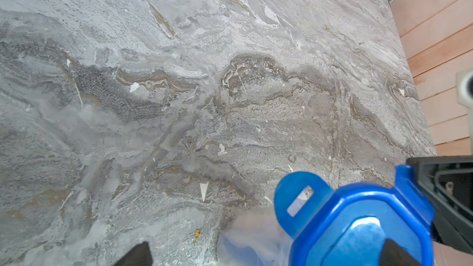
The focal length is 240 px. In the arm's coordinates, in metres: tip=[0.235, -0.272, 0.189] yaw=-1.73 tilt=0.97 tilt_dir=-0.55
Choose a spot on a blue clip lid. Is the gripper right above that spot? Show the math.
Blue clip lid: at (341, 227)
Going straight down, the gripper lands at: (177, 235)
Gap right in the picture ≈ 0.052 m
Gap up in the picture ≈ 0.007 m
Picture right, in the arm's axes = (cos(yaw), sin(yaw)) = (cos(-1.73), sin(-1.73)) = (-0.159, -0.987)
Picture up, in the arm's axes = (-sin(yaw), cos(yaw)) = (0.987, -0.159)
Move = gap right × picture right + gap up × picture up = 0.052 × (-0.159, -0.987) + 0.007 × (0.987, -0.159) = (-0.001, -0.052) m
New position = tip + move = (0.235, -0.272) + (-0.001, -0.052) = (0.234, -0.324) m
Distance to move = √((-0.001)² + (-0.052)²) = 0.052 m
Lined up (within 0.02 m)? 0.052 ≥ 0.02, so no
